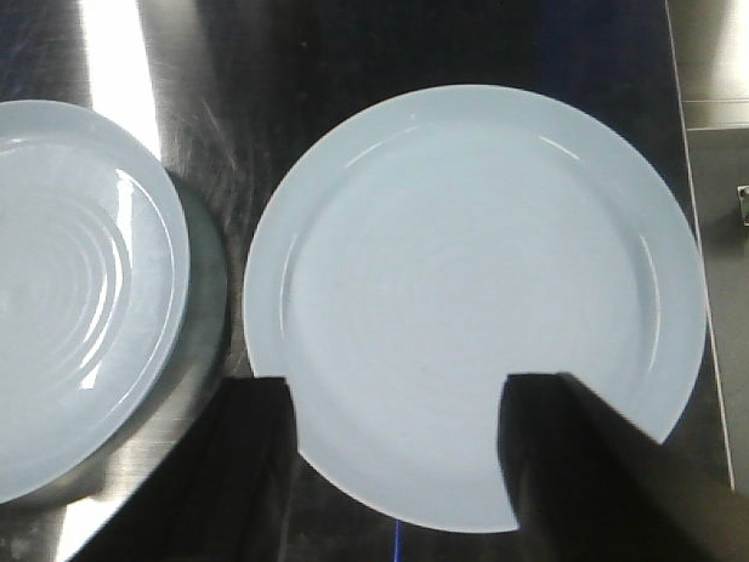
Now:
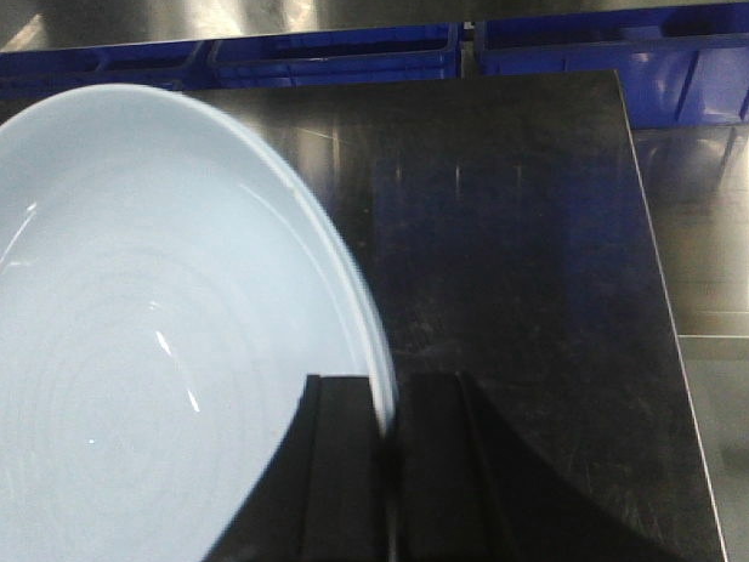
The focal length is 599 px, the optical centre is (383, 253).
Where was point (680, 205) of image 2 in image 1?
out of view
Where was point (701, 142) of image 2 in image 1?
out of view
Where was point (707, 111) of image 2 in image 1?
out of view
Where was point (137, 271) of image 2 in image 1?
out of view
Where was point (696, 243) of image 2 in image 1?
[681, 18]
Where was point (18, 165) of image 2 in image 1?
out of view
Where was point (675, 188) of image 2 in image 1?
out of view
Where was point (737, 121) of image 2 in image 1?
out of view
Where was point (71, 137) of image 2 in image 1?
out of view
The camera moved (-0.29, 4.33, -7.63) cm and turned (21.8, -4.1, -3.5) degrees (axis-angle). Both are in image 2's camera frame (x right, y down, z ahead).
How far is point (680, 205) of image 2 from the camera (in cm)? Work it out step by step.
In image 1: out of view, so can't triangulate
Estimated depth ≈ 95.6 cm
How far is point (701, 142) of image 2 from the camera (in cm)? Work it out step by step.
In image 1: out of view, so can't triangulate
Estimated depth ≈ 103.8 cm
